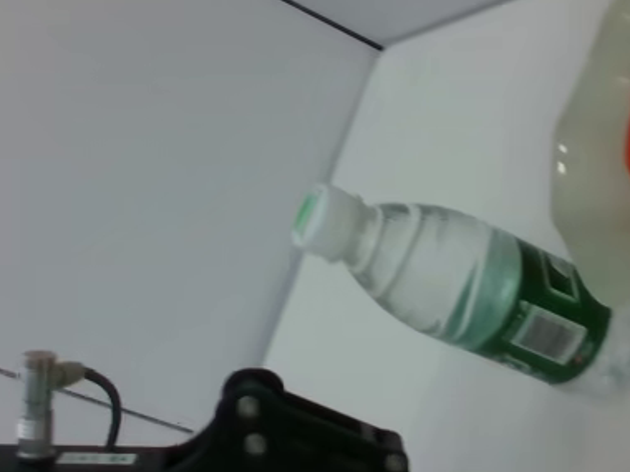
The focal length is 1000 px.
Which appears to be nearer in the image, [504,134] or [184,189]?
[504,134]

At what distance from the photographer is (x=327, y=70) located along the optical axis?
3.126 feet

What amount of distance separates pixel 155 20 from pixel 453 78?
277 millimetres

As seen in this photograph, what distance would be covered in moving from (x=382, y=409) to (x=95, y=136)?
36.4 cm

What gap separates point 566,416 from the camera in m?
0.52

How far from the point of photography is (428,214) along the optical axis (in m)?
0.46

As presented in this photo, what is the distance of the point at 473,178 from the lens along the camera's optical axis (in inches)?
27.81

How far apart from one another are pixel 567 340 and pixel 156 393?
0.52 m

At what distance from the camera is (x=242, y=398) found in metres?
0.27

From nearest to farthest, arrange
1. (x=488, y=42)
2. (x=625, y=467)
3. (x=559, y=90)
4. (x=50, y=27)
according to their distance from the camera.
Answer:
(x=625, y=467), (x=559, y=90), (x=488, y=42), (x=50, y=27)

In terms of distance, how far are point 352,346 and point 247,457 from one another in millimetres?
517

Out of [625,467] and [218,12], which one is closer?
[625,467]

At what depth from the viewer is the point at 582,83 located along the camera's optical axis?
522 millimetres

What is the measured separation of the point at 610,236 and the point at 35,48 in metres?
0.56

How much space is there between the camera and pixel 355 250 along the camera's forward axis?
0.45m

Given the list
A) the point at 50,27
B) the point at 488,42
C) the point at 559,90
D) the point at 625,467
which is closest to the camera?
the point at 625,467

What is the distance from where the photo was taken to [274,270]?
0.95 meters

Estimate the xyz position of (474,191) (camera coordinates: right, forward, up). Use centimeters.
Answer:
(11.1, 69.7, 3.1)

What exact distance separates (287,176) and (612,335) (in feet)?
1.67

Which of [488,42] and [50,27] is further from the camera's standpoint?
[50,27]

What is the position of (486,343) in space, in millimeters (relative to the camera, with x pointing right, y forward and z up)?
(79, 463, -50)

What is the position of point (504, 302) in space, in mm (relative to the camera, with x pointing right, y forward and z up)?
(85, 454, -30)

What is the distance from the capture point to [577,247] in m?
0.47
